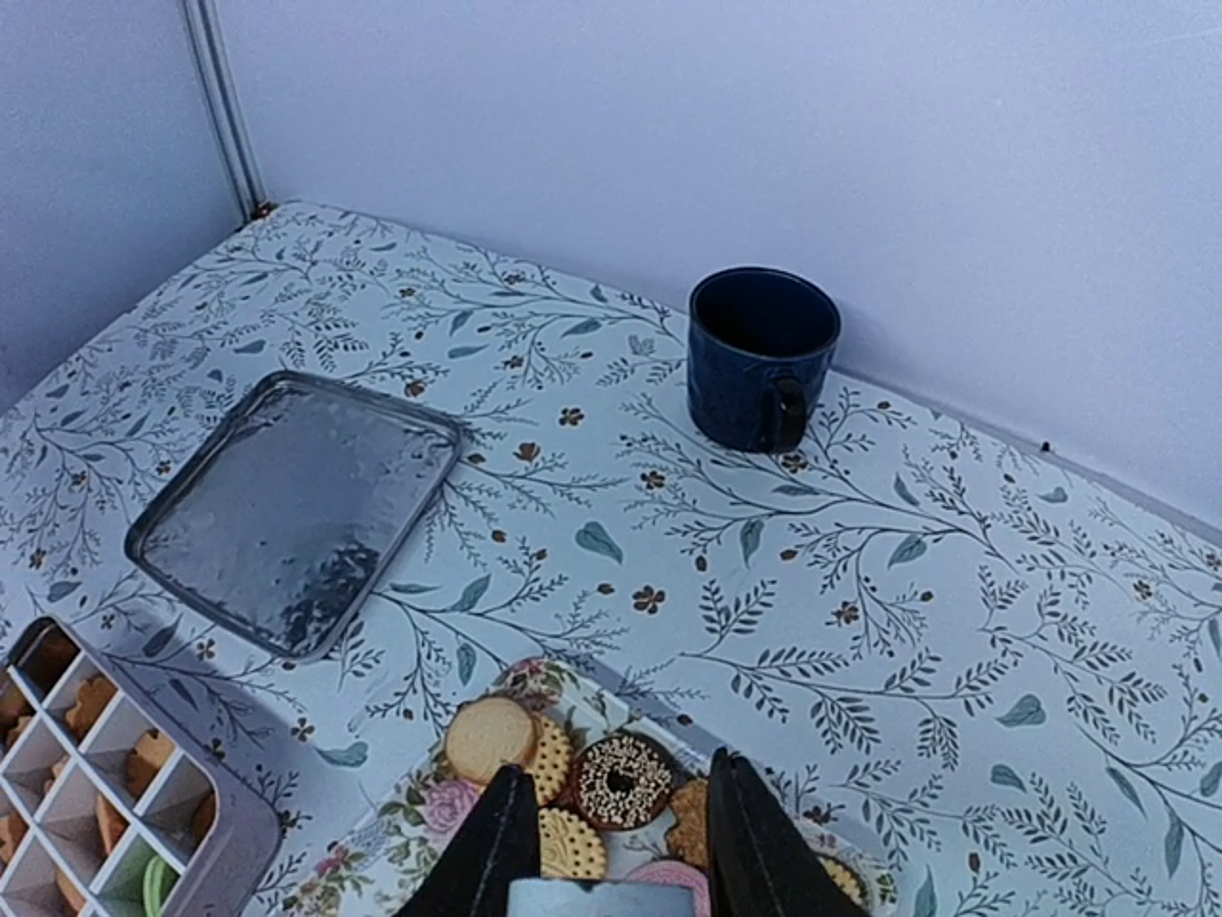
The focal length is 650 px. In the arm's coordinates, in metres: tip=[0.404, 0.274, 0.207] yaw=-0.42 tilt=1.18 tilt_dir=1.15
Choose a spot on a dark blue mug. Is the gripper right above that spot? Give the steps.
Dark blue mug: at (766, 325)
Where the gripper would land: (628, 883)
Error right in the picture ≈ 0.098 m
Error up in the picture ≈ 0.309 m
Picture right, in the arm's axes = (cos(yaw), sin(yaw)) = (cos(-0.42), sin(-0.42)) = (0.913, -0.408)
Picture up, in the arm's axes = (-sin(yaw), cos(yaw)) = (0.408, 0.913)
Move = error right × picture right + error up × picture up = 0.098 × (0.913, -0.408) + 0.309 × (0.408, 0.913) = (0.216, 0.242) m
New position = tip + move = (0.404, 0.274) + (0.216, 0.242) = (0.620, 0.516) m
Length of the move = √(0.216² + 0.242²) = 0.324 m
Lined up (within 0.02 m)? 0.324 ≥ 0.02, so no
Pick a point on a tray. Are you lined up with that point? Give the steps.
Tray: at (371, 870)
Where the gripper would land: (628, 883)
Error right in the picture ≈ -0.115 m
Error up in the picture ≈ 0.001 m
Picture right, in the arm's axes = (cos(yaw), sin(yaw)) = (cos(-0.42), sin(-0.42)) = (0.913, -0.408)
Picture up, in the arm's axes = (-sin(yaw), cos(yaw)) = (0.408, 0.913)
Move = error right × picture right + error up × picture up = -0.115 × (0.913, -0.408) + 0.001 × (0.408, 0.913) = (-0.105, 0.048) m
New position = tip + move = (0.404, 0.274) + (-0.105, 0.048) = (0.299, 0.322) m
Length of the move = √((-0.105)² + 0.048²) = 0.115 m
Lined up (within 0.02 m)? 0.115 ≥ 0.02, so no
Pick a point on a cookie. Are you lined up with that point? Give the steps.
Cookie: at (489, 734)
Where the gripper would land: (628, 883)
Error right in the picture ≈ -0.060 m
Error up in the picture ≈ 0.065 m
Picture right, in the arm's axes = (cos(yaw), sin(yaw)) = (cos(-0.42), sin(-0.42)) = (0.913, -0.408)
Picture up, in the arm's axes = (-sin(yaw), cos(yaw)) = (0.408, 0.913)
Move = error right × picture right + error up × picture up = -0.060 × (0.913, -0.408) + 0.065 × (0.408, 0.913) = (-0.028, 0.084) m
New position = tip + move = (0.404, 0.274) + (-0.028, 0.084) = (0.376, 0.358) m
Length of the move = √((-0.028)² + 0.084²) = 0.089 m
Lined up (within 0.02 m)? 0.089 ≥ 0.02, so no
